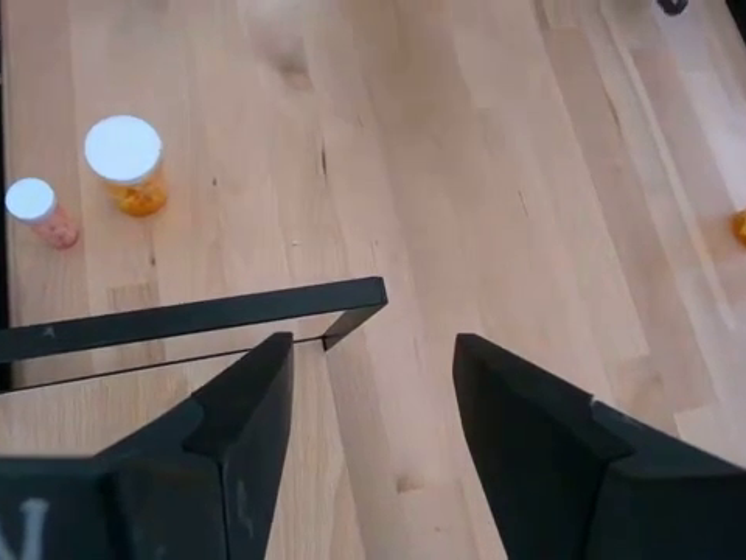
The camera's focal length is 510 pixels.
Input: Someone sharing the camera's viewpoint is told to glance toward the white cap at (122, 137). With 12 o'clock straight ahead, should they glance nearer 3 o'clock or 9 o'clock?
Output: 9 o'clock
Input: Suppose the picture is rotated 360 degrees. Which side of the gripper would the white cap at (122, 137) then be on, right or left?
Output: left
Input: Does hugging the left side of the frame give more or less clearance from the small pink-bodied white-capped bottle at (33, 204) than hugging the right side?
Output: less
